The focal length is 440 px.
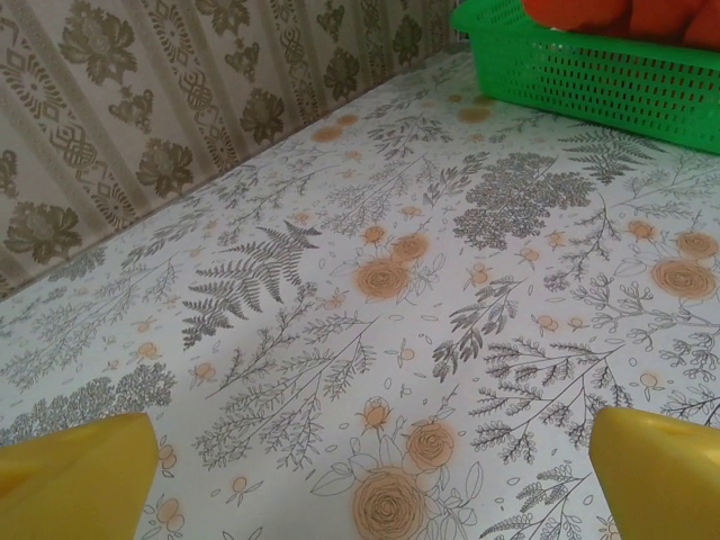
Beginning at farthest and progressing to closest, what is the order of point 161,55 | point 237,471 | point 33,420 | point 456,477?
1. point 161,55
2. point 33,420
3. point 237,471
4. point 456,477

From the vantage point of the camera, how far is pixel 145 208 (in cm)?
51.1

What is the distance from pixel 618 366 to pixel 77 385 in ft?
1.251

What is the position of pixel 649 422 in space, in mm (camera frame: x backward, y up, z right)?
(-81, -28, 53)

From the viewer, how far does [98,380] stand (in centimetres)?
32.8

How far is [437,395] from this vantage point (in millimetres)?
278

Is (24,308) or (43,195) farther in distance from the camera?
(43,195)

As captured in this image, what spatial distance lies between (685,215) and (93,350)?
49.5cm

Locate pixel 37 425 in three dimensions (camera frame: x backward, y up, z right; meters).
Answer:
(-0.308, -0.110, -0.231)

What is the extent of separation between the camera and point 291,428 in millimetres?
277

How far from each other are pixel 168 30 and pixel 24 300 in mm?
304

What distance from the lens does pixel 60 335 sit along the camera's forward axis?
36.8 centimetres

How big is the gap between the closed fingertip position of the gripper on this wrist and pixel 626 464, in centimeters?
4.9

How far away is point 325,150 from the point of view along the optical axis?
0.522 metres

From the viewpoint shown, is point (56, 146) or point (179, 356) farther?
point (56, 146)

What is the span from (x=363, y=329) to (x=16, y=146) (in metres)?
0.370

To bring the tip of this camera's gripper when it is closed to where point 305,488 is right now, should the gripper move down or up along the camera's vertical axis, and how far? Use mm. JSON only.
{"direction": "down", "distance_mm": 90}

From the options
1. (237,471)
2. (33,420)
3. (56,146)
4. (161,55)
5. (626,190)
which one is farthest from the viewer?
(161,55)

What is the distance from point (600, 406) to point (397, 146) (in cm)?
34.7

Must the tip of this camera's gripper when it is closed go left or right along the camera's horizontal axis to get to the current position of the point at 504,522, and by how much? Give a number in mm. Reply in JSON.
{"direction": "right", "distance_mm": 70}

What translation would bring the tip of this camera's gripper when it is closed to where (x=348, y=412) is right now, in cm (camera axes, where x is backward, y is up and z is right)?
(-18.5, -5.6, -1.2)

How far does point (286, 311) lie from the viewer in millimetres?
350

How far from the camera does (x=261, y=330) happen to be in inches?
13.34

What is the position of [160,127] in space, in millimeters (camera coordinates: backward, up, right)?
(-485, 159, -227)

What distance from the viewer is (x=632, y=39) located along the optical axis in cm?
37.6

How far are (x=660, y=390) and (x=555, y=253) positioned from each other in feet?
0.417

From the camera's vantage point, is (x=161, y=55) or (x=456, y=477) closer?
(x=456, y=477)
